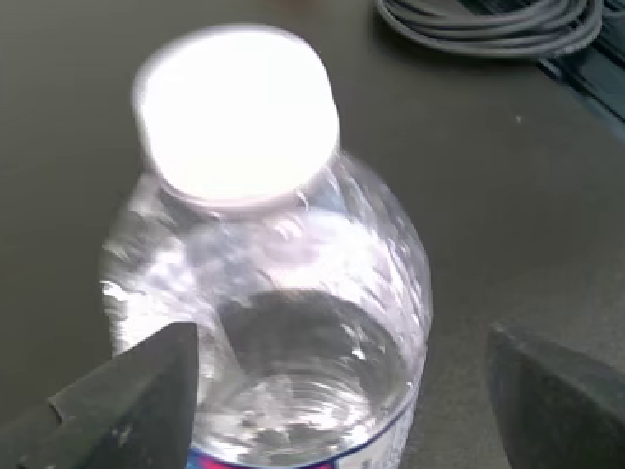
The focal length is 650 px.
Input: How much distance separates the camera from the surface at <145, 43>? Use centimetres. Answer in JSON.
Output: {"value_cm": 44.6}
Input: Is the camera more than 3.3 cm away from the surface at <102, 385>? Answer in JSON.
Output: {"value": true}
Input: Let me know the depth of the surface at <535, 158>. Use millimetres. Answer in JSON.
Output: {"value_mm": 363}
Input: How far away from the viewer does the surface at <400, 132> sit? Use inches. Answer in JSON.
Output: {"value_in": 14.9}
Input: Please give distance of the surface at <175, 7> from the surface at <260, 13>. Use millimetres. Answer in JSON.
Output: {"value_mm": 67}
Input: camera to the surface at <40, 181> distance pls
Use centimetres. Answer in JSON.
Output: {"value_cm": 35.4}
